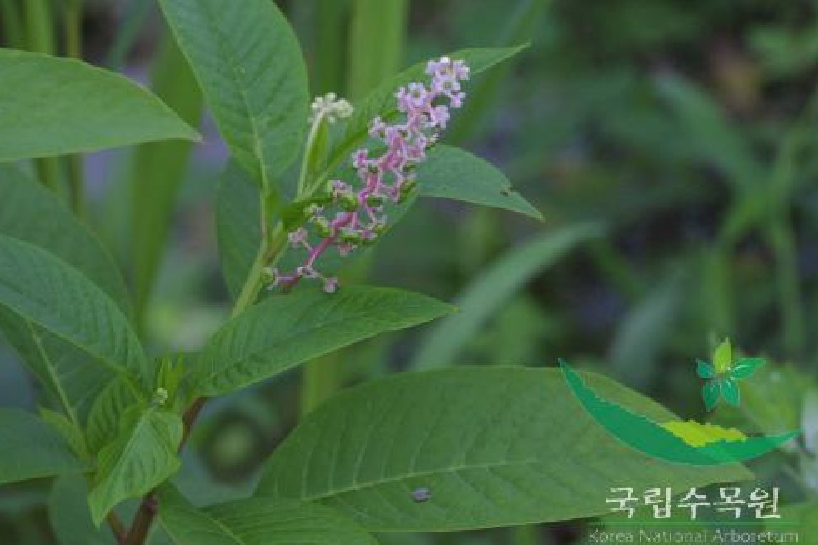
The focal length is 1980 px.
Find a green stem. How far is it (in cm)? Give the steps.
Position in the image: (312, 154)
Edge pixels: (297, 197), (322, 117)
Apparent span = sqrt((322 - 297)**2 + (197 - 117)**2) = 84 px
Real span ~ 2.8 cm
Distance from the camera = focal length * real span / apparent span = 1980 * 2.8 / 84 = 66.0 cm
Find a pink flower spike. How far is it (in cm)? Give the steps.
Position in the image: (379, 169)
Edge pixels: (287, 287), (460, 60)
Apparent span = sqrt((460 - 287)**2 + (287 - 60)**2) = 285 px
Real span ~ 9.1 cm
Distance from the camera = focal length * real span / apparent span = 1980 * 9.1 / 285 = 63.2 cm
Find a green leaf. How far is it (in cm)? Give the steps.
Position in the image: (468, 450)
Edge pixels: (269, 460), (742, 467)
Apparent span = sqrt((742 - 269)**2 + (467 - 460)**2) = 473 px
Real span ~ 15.4 cm
Distance from the camera = focal length * real span / apparent span = 1980 * 15.4 / 473 = 64.5 cm
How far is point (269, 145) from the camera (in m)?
0.642
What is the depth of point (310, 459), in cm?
66.7
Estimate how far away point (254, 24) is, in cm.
65.2
